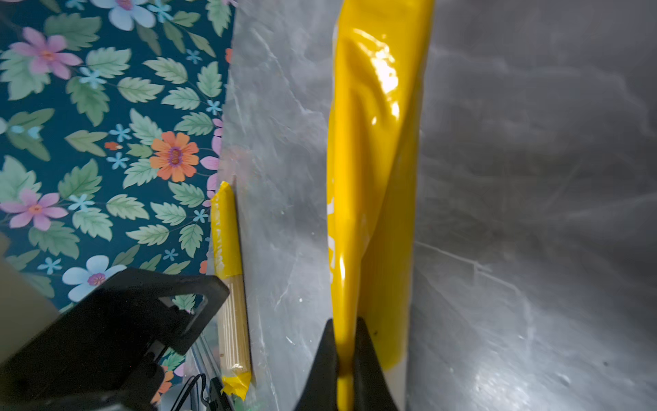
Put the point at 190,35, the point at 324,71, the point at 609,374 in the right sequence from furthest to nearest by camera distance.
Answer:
the point at 190,35, the point at 324,71, the point at 609,374

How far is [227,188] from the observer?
0.415 meters

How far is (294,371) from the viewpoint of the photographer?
26.0 centimetres

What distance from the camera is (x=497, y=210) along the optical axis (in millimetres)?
133

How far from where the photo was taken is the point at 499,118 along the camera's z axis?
13.6 cm

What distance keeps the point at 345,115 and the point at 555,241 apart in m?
0.123

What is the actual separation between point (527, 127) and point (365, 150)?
0.370 ft

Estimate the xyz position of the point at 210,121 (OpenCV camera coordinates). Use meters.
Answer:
(-0.325, -0.176, 0.559)

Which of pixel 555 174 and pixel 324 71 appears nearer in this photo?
pixel 555 174

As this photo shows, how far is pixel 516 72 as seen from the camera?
131 millimetres

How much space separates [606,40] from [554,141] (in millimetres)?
46

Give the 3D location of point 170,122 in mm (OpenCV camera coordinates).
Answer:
(-385, -157, 507)

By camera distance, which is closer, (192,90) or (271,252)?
(271,252)

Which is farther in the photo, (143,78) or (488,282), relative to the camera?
(143,78)

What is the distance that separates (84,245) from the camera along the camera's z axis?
0.444 m

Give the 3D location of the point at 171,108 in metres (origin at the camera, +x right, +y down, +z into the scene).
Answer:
(-0.381, -0.185, 0.505)

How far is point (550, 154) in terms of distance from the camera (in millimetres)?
118

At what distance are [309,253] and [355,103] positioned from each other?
207mm

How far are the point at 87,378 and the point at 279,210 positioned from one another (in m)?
0.204

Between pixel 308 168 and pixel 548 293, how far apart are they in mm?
223

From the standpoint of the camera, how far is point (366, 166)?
6.8 centimetres

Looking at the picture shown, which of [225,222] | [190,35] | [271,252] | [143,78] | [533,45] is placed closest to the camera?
[533,45]

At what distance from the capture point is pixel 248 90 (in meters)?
0.415
